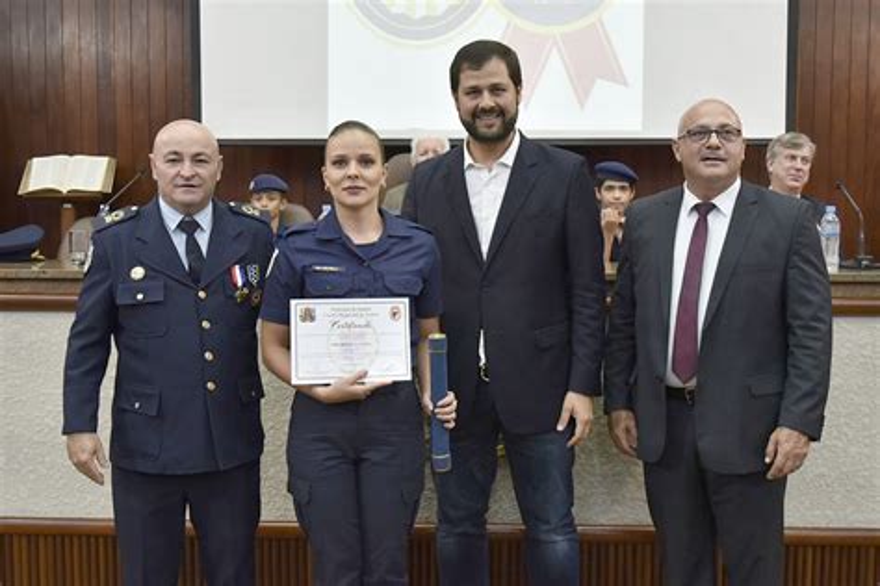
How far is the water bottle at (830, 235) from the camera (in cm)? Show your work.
Edge pixels: (830, 204), (830, 274)
Actual span: about 29.7 cm
Apparent span = 274 - 204 = 70 px
Focal length: about 860 px
Depth = focal length * actual span / apparent span = 860 * 29.7 / 70 = 364.9 cm
